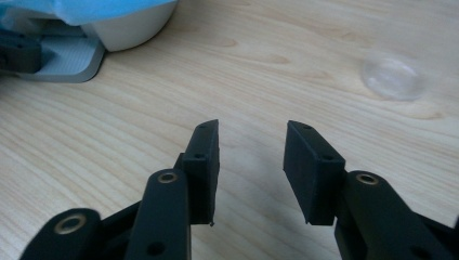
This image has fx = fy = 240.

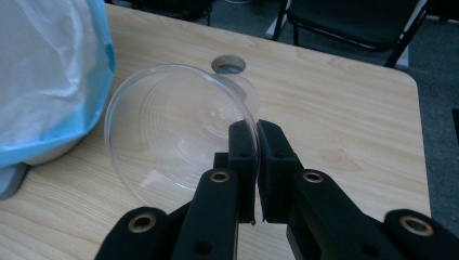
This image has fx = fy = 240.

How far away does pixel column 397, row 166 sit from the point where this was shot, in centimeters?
23.8 centimeters
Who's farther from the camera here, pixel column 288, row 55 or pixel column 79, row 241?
Pixel column 288, row 55
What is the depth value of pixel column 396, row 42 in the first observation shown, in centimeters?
21.2 centimeters
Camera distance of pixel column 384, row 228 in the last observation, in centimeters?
5.6 centimeters
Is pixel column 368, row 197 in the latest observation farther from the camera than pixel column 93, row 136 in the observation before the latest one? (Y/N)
Y
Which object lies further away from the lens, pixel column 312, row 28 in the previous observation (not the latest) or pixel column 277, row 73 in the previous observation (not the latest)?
Pixel column 312, row 28 in the previous observation (not the latest)
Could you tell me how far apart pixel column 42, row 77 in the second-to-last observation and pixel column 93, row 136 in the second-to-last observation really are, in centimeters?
7.5 centimeters
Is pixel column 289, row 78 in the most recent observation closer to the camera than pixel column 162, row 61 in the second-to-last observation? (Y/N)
N
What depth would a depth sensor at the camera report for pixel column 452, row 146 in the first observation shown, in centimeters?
15.6 centimeters
